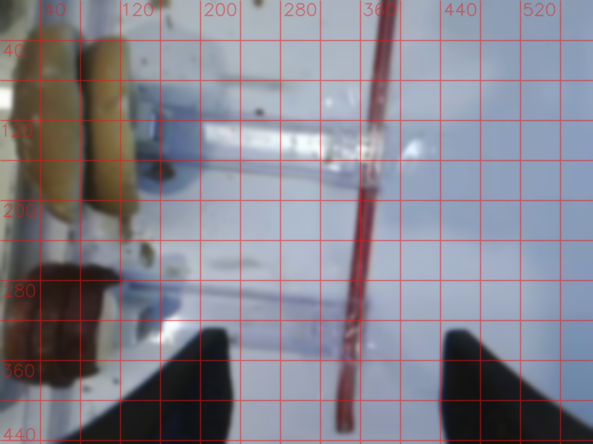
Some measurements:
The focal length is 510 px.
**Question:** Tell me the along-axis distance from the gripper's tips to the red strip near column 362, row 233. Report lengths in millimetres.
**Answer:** 189 mm in the pointing direction.

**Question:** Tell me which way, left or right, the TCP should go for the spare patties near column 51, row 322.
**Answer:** Left, judging by the image.

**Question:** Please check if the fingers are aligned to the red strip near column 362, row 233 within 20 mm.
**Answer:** no

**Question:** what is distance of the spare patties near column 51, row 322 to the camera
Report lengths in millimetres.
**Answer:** Close to 242 mm.

